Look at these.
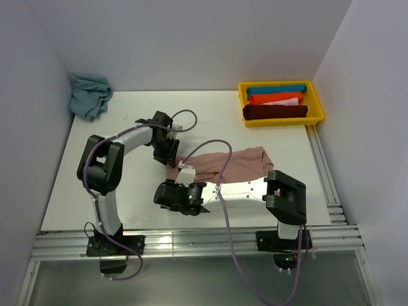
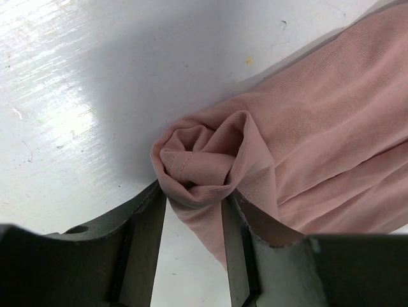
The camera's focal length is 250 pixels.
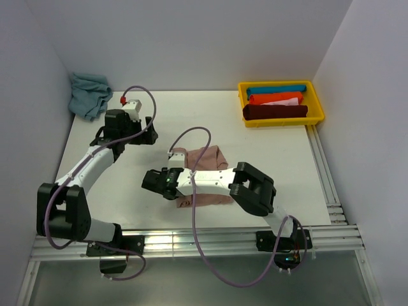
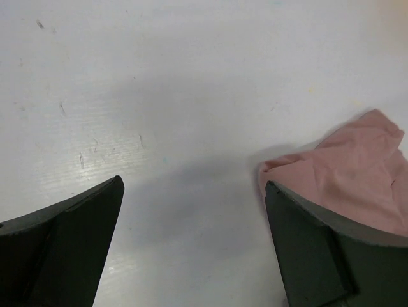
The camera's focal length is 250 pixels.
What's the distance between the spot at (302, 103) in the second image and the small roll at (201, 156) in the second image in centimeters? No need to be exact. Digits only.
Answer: 6
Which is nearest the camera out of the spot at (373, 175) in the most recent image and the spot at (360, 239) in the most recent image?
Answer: spot at (360, 239) in the most recent image
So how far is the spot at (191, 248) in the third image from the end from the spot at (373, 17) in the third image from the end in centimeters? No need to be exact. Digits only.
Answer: 19
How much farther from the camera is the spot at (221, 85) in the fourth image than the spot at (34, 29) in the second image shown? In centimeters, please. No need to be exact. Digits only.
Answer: 20
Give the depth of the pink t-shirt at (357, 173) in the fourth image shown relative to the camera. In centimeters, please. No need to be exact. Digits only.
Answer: 31
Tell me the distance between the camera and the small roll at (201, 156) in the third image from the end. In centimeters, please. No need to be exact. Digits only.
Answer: 13
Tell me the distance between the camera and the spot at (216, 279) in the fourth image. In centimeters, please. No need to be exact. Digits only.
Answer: 28
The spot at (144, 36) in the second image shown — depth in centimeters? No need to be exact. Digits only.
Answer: 10
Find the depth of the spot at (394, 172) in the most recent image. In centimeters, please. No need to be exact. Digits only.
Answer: 33
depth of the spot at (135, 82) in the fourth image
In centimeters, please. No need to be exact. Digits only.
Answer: 27
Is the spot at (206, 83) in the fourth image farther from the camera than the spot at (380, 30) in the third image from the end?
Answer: Yep
